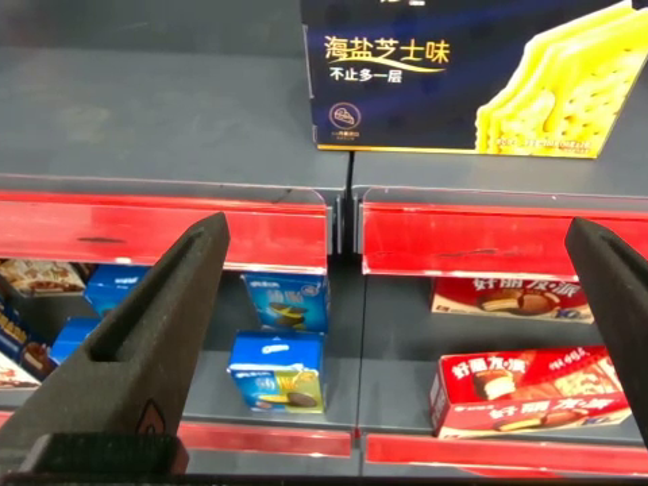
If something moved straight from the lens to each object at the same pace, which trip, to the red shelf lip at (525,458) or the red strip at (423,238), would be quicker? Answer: the red strip
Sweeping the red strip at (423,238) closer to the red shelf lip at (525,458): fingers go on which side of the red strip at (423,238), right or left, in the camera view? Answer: left
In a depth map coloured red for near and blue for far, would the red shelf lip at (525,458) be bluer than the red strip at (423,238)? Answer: yes
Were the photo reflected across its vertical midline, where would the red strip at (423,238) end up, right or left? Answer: left
